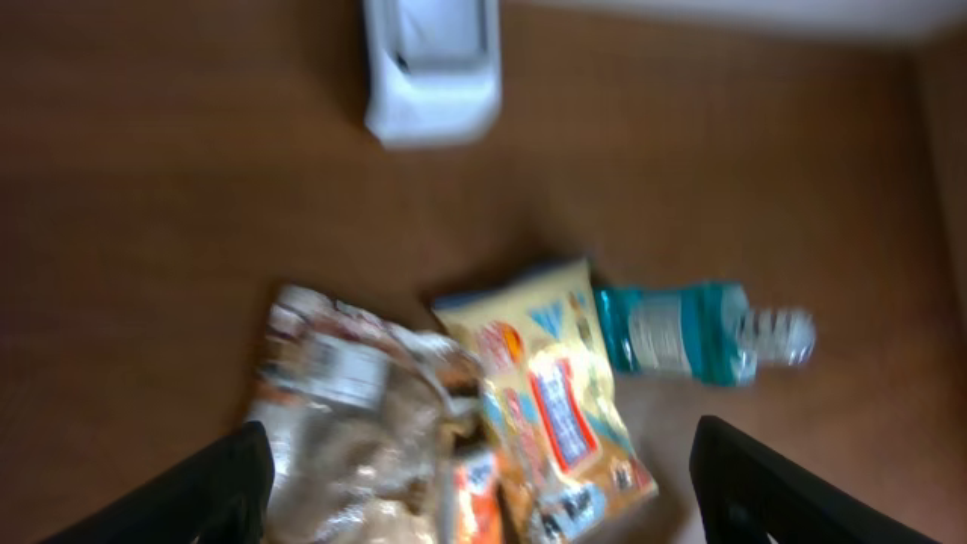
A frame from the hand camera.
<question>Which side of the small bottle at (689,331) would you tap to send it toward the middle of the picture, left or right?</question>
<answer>right</answer>
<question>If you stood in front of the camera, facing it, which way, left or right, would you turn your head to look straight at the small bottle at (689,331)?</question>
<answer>left</answer>
